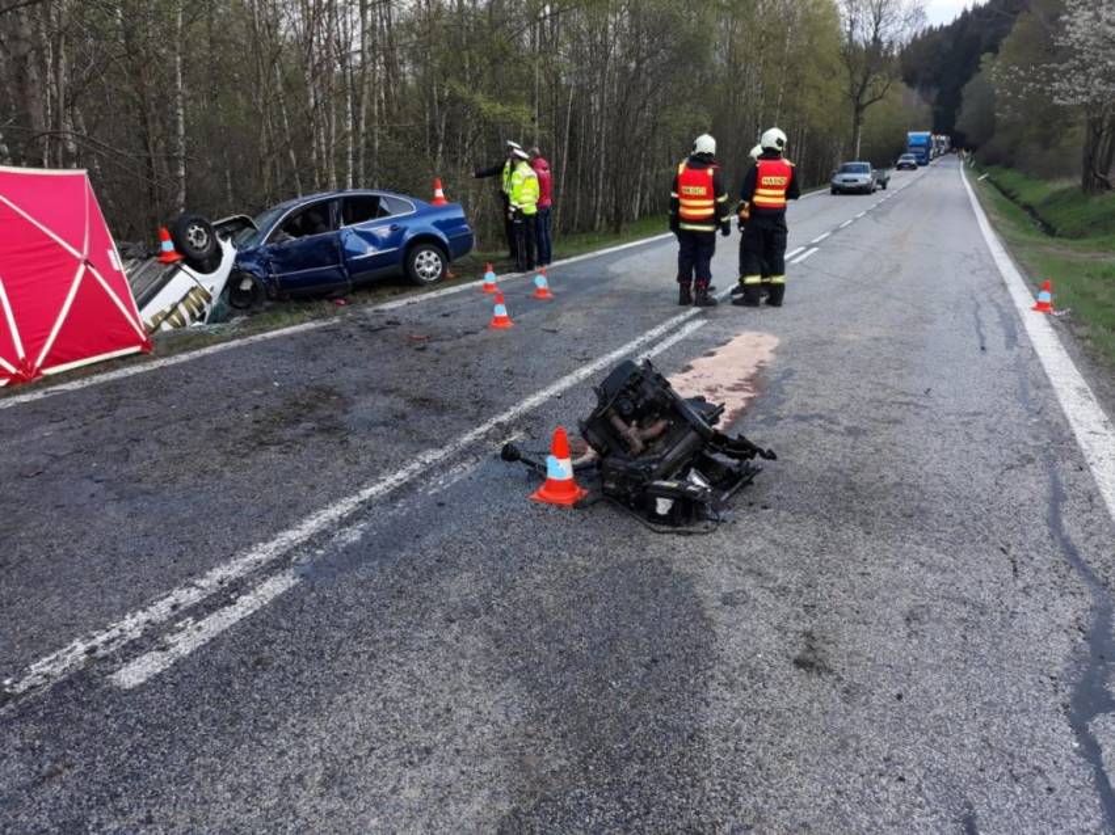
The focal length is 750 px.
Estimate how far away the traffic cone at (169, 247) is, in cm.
810.2
